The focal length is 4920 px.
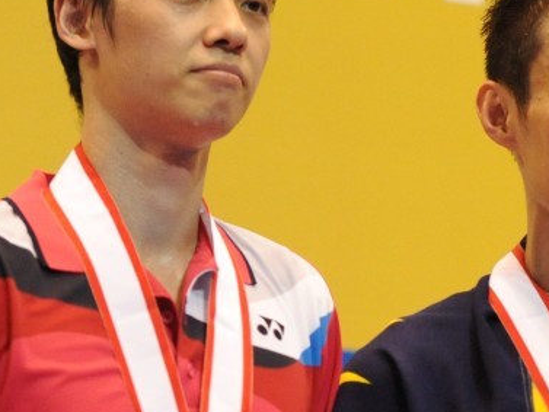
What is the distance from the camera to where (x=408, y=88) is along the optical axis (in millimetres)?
8230

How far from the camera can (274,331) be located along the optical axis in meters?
5.61

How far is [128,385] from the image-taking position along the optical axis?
16.9 feet

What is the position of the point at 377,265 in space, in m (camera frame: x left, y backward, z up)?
(-0.17, -8.07, -0.10)

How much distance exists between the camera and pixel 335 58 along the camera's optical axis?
8140 mm

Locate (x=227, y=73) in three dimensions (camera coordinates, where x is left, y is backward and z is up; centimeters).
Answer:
(5, -541, 15)

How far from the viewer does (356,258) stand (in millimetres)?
8038

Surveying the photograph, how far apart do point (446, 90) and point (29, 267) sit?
10.3 ft

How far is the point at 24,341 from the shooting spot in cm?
510

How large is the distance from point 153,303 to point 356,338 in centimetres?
274

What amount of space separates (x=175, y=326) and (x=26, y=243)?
0.24 m

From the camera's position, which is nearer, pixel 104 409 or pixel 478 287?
pixel 104 409

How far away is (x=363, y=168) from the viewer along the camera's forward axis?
8096 mm

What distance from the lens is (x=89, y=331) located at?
519cm

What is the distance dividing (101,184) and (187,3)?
0.73 ft

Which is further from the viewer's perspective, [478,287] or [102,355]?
[478,287]

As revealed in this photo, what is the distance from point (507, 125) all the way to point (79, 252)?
1.13 metres

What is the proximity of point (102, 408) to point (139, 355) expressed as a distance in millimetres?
113

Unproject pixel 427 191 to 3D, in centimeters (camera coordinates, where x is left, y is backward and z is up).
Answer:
(-25, -817, 2)

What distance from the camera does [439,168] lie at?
821cm
